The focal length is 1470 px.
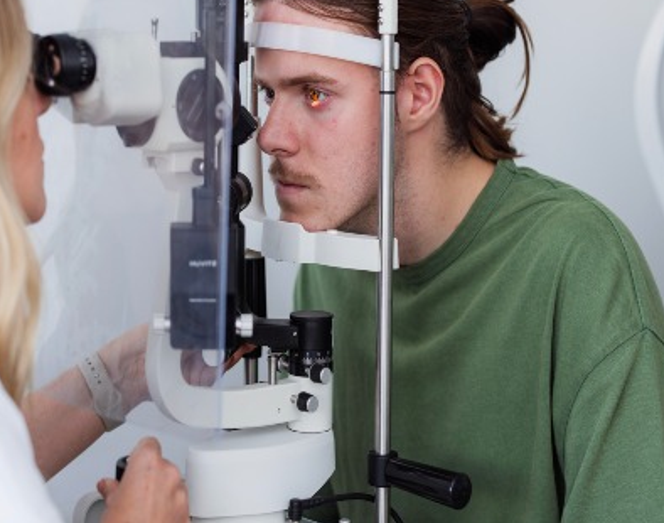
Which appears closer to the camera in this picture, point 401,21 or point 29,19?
point 29,19

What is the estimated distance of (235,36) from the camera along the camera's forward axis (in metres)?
1.22

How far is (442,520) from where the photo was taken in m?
1.51

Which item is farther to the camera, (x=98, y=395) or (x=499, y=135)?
(x=499, y=135)

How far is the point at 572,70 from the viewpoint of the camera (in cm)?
227

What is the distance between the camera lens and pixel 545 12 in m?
2.24

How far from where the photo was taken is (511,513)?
1.45 metres

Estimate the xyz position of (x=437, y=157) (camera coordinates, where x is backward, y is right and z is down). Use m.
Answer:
(-1.55, 0.11, -0.11)

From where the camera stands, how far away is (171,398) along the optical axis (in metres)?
1.23

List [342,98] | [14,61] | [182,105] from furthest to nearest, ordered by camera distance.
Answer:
[342,98], [182,105], [14,61]

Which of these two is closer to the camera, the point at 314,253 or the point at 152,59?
the point at 152,59

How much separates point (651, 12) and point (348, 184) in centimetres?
104

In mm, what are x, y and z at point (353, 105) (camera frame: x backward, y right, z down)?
(-1415, 20, -149)

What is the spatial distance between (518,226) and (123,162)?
18.4 inches

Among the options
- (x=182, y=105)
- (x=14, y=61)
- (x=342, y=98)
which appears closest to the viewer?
(x=14, y=61)

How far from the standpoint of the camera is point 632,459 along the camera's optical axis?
1.29 m

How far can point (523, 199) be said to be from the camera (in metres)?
1.52

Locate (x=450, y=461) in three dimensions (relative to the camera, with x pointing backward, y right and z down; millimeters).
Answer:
(-1503, 122, 204)

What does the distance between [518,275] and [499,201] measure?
11 centimetres

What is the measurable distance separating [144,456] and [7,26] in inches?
15.0

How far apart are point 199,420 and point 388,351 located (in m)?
0.19

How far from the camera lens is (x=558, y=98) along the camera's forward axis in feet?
7.43

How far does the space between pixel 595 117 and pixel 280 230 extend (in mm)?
1056
